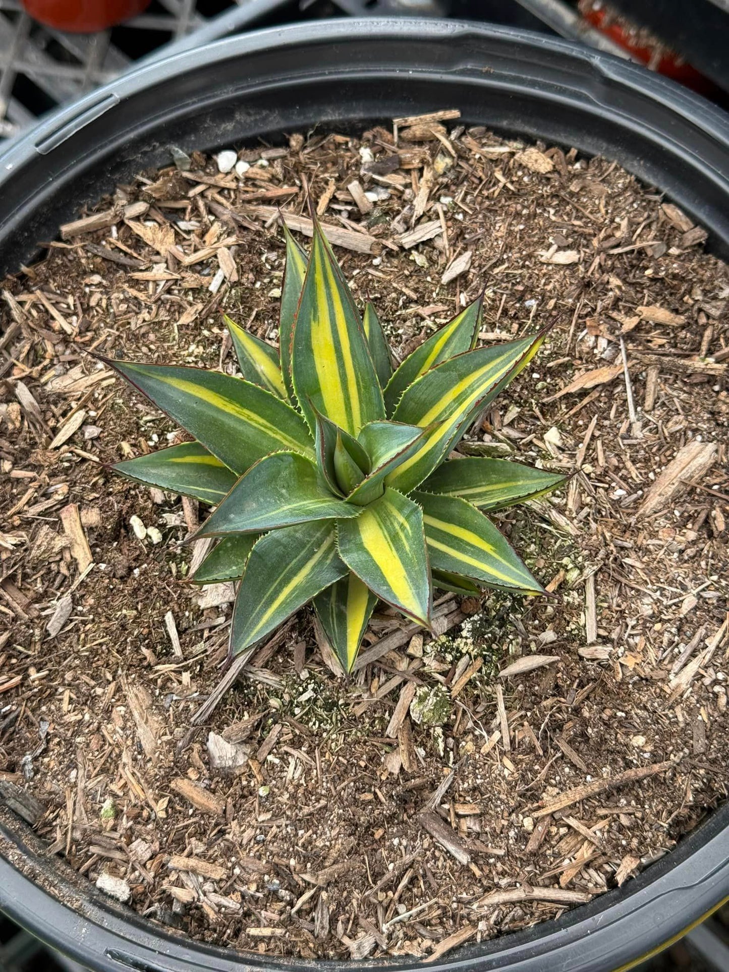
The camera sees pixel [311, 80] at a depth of 45.3 centimetres.
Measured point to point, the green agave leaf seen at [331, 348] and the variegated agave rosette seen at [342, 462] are 3.7 centimetres apart.
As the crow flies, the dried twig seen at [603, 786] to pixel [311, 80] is 29.4 centimetres.
